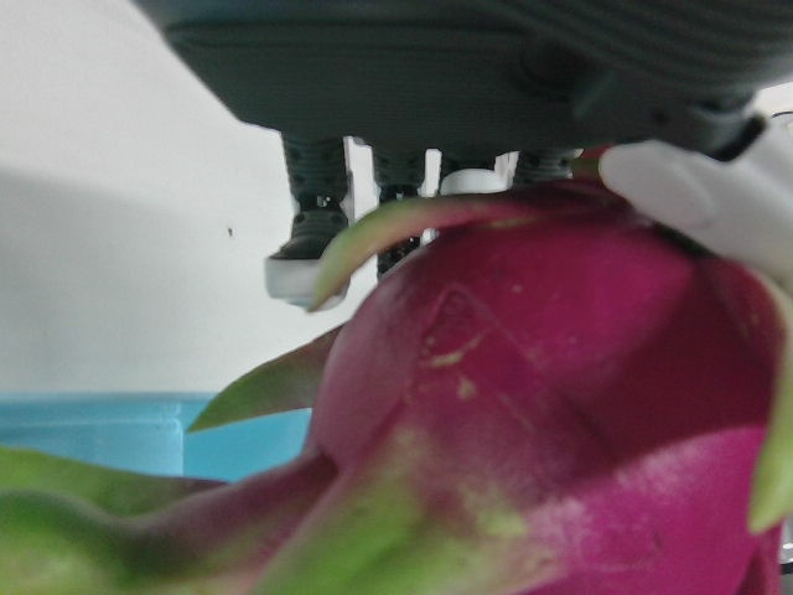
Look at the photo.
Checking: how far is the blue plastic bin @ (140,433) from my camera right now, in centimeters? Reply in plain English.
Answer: In this image, the depth of the blue plastic bin @ (140,433) is roughly 35.7 centimeters.
